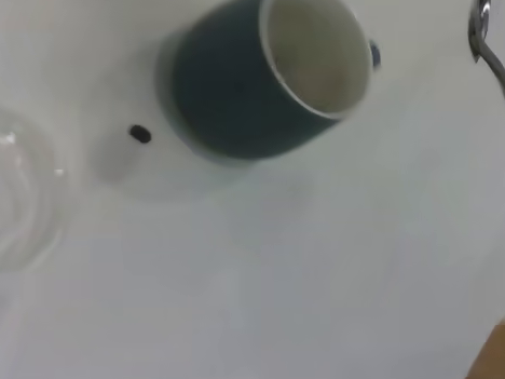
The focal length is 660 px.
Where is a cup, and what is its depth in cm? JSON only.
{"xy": [283, 97], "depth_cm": 34.0}
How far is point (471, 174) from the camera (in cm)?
58.9
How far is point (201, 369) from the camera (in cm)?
36.0
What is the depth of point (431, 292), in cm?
51.2
